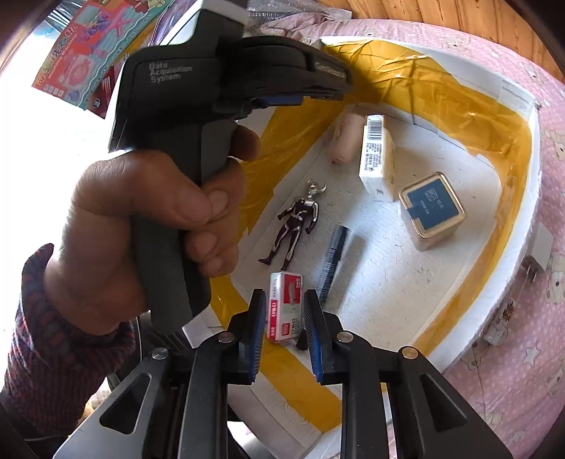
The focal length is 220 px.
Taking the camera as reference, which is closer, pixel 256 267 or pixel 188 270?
pixel 188 270

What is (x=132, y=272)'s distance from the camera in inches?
3.44

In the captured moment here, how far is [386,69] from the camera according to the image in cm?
14.9

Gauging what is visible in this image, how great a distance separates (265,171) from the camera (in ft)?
0.766

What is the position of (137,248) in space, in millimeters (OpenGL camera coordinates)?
(-68, -4, -86)

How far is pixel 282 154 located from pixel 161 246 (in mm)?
183

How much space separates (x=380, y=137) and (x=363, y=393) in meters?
0.196

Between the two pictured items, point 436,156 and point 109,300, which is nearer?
point 109,300

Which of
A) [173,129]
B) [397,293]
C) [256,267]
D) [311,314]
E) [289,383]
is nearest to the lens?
[173,129]

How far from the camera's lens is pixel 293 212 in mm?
249

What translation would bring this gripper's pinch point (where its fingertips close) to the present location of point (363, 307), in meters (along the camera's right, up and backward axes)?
(0.079, -0.031, -0.069)

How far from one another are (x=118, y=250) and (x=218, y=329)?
0.118m

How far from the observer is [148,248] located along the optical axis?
0.286 ft

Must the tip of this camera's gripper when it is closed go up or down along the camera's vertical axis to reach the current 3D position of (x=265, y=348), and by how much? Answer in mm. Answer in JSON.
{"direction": "down", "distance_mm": 68}

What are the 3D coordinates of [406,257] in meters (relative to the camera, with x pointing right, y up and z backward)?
(0.121, -0.018, -0.187)

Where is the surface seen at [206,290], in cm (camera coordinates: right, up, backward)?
(-4.3, -2.9, -11.7)

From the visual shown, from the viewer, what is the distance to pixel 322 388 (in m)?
0.177

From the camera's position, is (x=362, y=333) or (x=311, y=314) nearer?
(x=311, y=314)

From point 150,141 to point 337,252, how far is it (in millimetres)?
191

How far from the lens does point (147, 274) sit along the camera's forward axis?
0.089 metres

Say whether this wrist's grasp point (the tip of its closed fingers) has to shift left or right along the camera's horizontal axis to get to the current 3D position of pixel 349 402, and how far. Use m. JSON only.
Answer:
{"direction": "right", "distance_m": 0.018}

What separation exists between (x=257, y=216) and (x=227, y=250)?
0.488ft

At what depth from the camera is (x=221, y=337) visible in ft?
0.254

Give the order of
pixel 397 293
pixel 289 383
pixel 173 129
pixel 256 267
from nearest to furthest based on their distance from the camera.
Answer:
pixel 173 129 → pixel 289 383 → pixel 397 293 → pixel 256 267

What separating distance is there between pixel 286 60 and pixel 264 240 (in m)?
0.226

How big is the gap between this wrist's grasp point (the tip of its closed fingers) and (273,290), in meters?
0.085

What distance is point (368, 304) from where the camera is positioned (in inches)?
7.73
